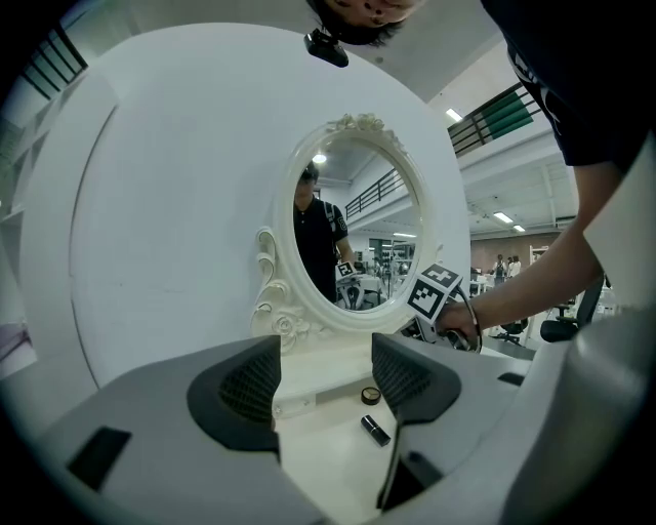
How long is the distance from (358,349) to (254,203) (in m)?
0.503

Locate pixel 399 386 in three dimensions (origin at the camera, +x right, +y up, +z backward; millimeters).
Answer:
(35, -63, -61)

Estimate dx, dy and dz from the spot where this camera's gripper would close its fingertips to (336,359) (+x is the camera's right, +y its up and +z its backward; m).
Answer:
(0.014, -0.216, -0.272)

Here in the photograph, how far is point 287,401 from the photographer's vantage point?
0.235 m

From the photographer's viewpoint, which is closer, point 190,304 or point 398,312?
point 190,304

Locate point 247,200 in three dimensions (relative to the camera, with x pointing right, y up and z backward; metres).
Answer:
(-0.213, 0.159, -0.362)

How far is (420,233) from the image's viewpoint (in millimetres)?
554

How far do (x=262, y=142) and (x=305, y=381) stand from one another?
2.178 ft

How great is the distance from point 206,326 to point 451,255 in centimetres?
104.0

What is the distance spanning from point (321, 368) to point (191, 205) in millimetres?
551

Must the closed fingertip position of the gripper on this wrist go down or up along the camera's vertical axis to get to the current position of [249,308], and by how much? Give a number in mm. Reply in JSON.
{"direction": "down", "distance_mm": 62}

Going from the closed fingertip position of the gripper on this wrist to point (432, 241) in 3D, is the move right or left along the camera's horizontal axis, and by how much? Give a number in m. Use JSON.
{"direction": "right", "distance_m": 0.408}

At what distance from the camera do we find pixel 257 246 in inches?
13.85

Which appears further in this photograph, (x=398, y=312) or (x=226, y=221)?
(x=398, y=312)

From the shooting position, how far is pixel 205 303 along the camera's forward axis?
12.80 inches

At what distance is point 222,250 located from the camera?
1.125 feet

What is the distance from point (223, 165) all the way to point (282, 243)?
0.297 meters

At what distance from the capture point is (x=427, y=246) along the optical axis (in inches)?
21.42

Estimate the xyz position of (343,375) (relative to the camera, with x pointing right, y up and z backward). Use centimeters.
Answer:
(3.5, -26.5, -30.8)

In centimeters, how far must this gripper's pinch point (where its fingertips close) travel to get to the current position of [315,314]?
27.8

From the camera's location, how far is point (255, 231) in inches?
14.15

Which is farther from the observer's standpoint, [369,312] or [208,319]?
[369,312]

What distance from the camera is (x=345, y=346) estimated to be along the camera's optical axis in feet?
1.357

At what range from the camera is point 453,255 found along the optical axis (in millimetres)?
690

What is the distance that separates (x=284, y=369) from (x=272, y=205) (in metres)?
0.425
